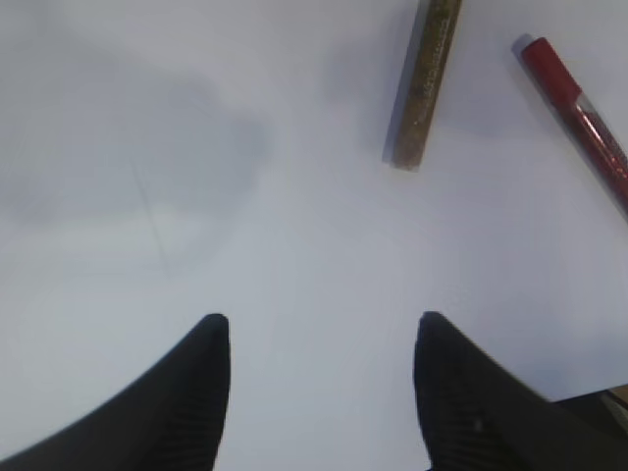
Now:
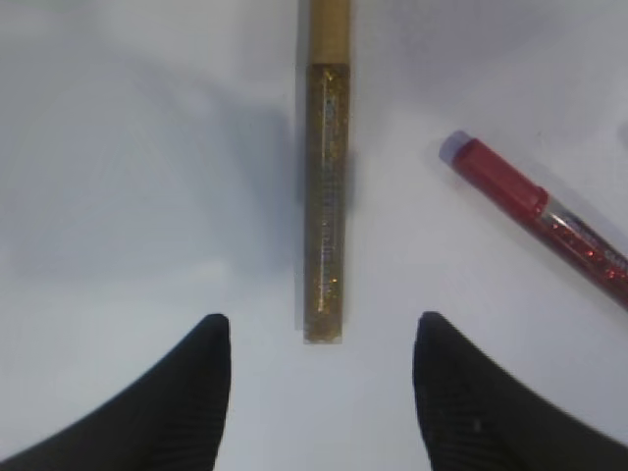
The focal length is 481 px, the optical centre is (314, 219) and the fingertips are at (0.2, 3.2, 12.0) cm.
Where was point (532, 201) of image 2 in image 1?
[569, 92]
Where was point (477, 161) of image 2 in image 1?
[537, 50]
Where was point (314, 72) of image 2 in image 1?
out of view
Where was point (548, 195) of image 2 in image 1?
[580, 92]
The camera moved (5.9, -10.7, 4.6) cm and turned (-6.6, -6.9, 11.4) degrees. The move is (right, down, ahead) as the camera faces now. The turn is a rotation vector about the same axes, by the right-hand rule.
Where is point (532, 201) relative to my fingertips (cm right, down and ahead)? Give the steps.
Same point in image 1: (569, 92)
Lens distortion: small
Corrected for the turn = (569, 92) rotated by (6.6, 6.9, -11.4) degrees = (622, -42)
Disparity in y = -42 - 201 = -243 px
Pixels from centre = -42 - 219 = -261 px
Depth = (focal length * move down - pixels from centre * move ahead) / disparity = (481 * (-10.7) - (-261) * 4.6) / (-243) = (-5146.7 - (-1200.6)) / (-243) = -3946.1 / (-243) = 16.2 cm
Right of the camera = (x - centre x) * depth / focal length = (532 - 314) * 16.2 / 481 = 7.3 cm
Down from the camera = (y - centre y) * depth / focal length = (201 - 219) * 16.2 / 481 = -0.6 cm
Offset = (right, down, depth) - fingertips = (7.3, -0.6, 16.2) - (0.2, 3.2, 12.0) = (7.1, -3.8, 4.2) cm
Would the fingertips close on that exact spot? no
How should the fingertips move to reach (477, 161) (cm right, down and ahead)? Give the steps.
Same point in image 1: (537, 50)
Lens distortion: small
Corrected for the turn = (537, 50) rotated by (6.6, 6.9, -11.4) degrees = (577, -82)
Disparity in y = -82 - 161 = -243 px
Pixels from centre = -82 - 219 = -301 px
Depth = (focal length * move down - pixels from centre * move ahead) / disparity = (481 * (-10.7) - (-301) * 4.6) / (-243) = (-5146.7 - (-1384.6)) / (-243) = -3762.1 / (-243) = 15.5 cm
Right of the camera = (x - centre x) * depth / focal length = (477 - 314) * 15.5 / 481 = 5.3 cm
Down from the camera = (y - centre y) * depth / focal length = (161 - 219) * 15.5 / 481 = -1.9 cm
Offset = (right, down, depth) - fingertips = (5.3, -1.9, 15.5) - (0.2, 3.2, 12.0) = (5.1, -5.1, 3.5) cm
Would the fingertips close on that exact spot? no
